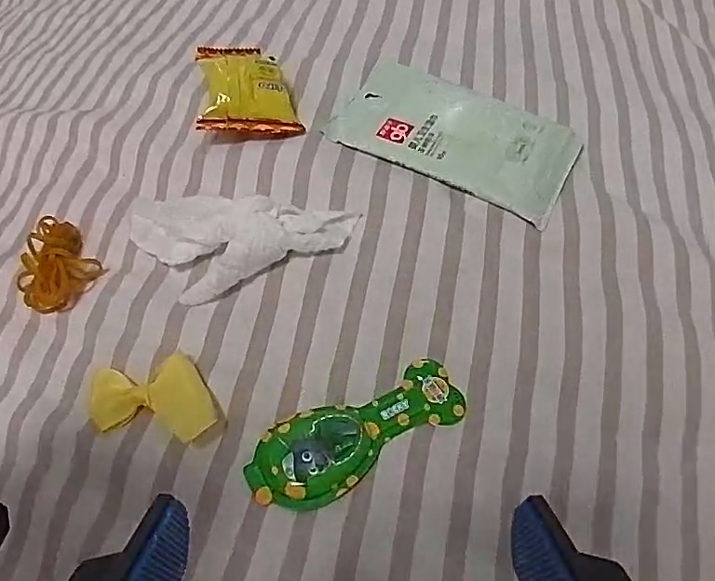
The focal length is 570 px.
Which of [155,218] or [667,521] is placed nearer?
[667,521]

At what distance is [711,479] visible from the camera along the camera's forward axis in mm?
225

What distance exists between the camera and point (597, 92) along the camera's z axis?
36.7 cm

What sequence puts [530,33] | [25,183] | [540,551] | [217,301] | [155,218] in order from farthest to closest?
[530,33] > [25,183] > [155,218] > [217,301] > [540,551]

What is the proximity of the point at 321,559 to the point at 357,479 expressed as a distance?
4.0 cm

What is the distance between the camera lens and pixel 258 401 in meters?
0.26

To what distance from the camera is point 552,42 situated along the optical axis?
40.1 centimetres

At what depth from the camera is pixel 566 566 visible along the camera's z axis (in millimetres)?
88

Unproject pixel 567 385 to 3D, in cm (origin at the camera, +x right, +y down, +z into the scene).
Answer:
(10.1, 4.3, 25.9)

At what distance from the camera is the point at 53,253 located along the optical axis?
0.29 meters

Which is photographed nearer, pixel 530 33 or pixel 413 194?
pixel 413 194

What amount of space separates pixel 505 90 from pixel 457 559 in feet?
0.97

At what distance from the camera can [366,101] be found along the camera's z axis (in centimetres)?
36.1

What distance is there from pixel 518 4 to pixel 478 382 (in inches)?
13.47

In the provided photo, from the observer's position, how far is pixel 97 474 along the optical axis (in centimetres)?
23.8

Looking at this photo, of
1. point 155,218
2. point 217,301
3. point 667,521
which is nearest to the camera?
point 667,521

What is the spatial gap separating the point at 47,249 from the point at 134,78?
173mm

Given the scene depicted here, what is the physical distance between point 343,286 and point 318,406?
0.07m

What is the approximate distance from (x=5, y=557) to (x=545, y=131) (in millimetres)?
382

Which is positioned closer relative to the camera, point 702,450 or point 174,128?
point 702,450

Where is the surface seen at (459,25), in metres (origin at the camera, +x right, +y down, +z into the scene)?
(0.080, -0.212, 0.416)

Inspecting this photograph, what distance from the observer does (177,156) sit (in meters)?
0.34

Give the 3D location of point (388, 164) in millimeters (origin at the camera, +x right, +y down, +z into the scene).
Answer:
(18, -74, 332)
